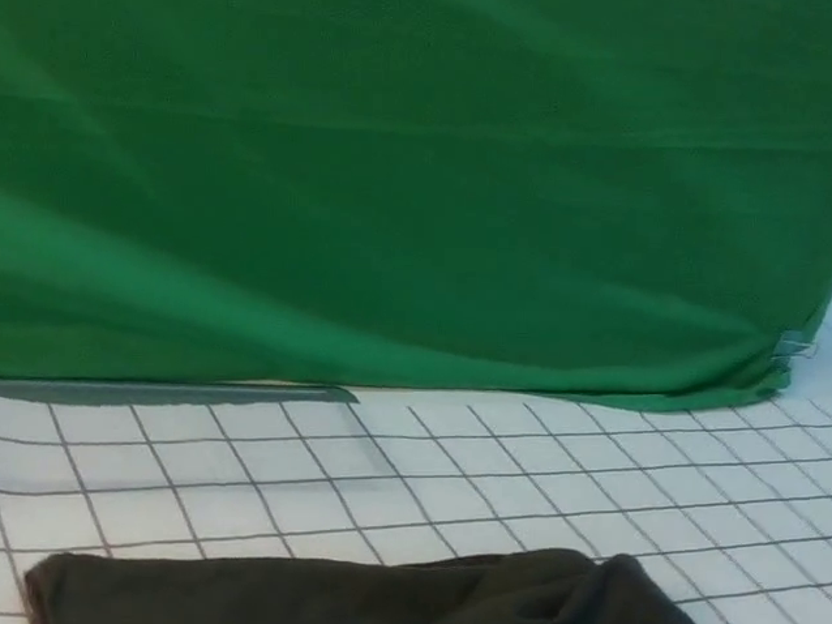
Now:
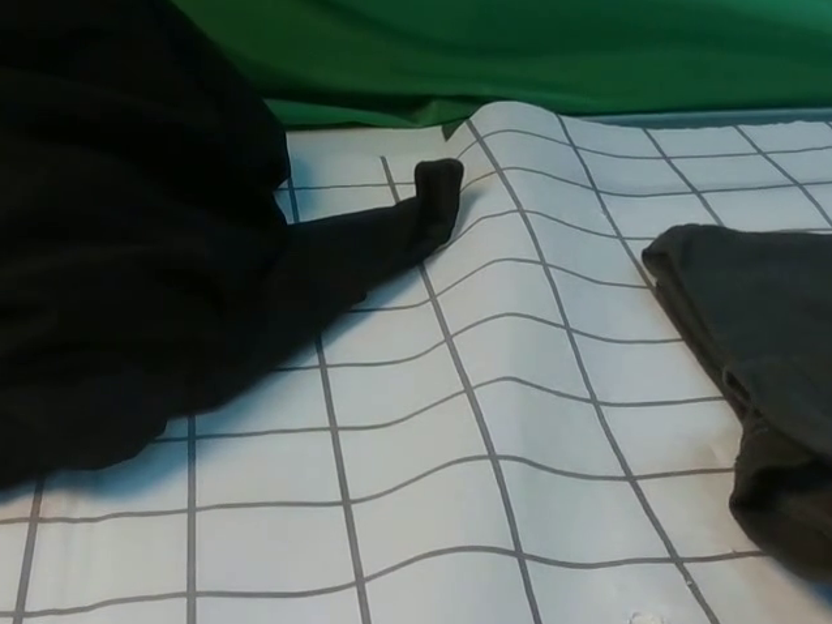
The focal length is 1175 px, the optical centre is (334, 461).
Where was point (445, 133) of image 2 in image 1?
out of view
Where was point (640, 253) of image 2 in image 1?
[23, 574]
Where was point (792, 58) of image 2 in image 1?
[183, 347]
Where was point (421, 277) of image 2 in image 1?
out of view
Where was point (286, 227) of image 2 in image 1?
out of view
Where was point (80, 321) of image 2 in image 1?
out of view
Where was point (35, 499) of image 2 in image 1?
out of view
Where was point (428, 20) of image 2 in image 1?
out of view
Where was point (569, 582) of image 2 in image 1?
out of view
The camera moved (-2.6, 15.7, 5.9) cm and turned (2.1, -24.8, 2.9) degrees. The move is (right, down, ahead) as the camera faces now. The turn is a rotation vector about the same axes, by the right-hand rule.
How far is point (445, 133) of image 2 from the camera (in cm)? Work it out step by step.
In image 1: out of view, so can't triangulate
Depth ≈ 58.5 cm
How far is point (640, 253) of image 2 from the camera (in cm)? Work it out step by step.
In image 1: (23, 574)
Lens distortion: small
With the camera's turn undone = (23, 574) rotated by (-2.1, 24.8, -2.9) degrees = (547, 618)
Shift in y = 618 − 253 = 365 px
Pixels from centre = 618 − 461 = 157 px
Depth = (focal length × move down − pixels from centre × move ahead) ÷ shift = (1175 × 15.7 − 157 × 5.9) ÷ 365 = (18447.5 − 926.3) ÷ 365 = 17521.2 ÷ 365 = 48.0 cm
